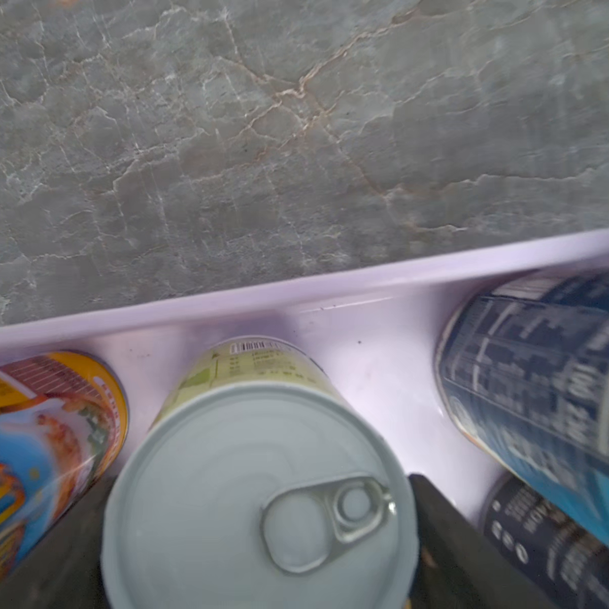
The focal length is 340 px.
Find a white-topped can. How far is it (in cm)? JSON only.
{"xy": [259, 510], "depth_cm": 8.0}
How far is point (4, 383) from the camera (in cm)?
12.7
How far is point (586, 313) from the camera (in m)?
0.098
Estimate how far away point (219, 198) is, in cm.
17.4
